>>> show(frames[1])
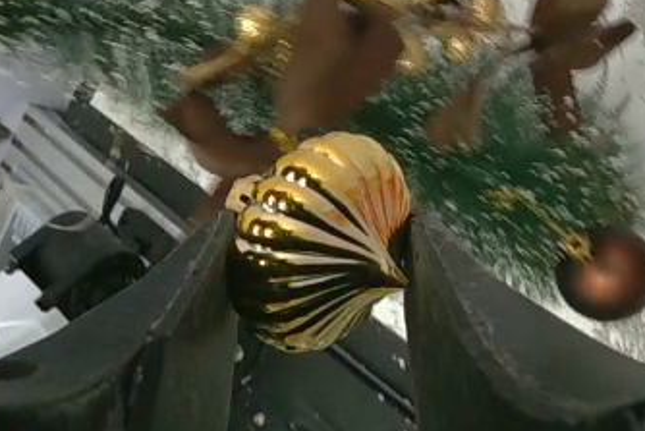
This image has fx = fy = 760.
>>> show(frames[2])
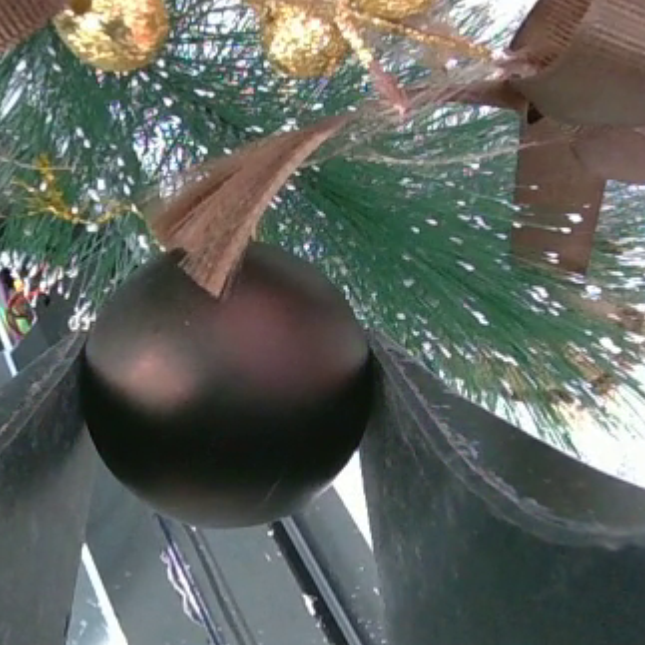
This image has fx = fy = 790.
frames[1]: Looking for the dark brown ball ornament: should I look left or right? right
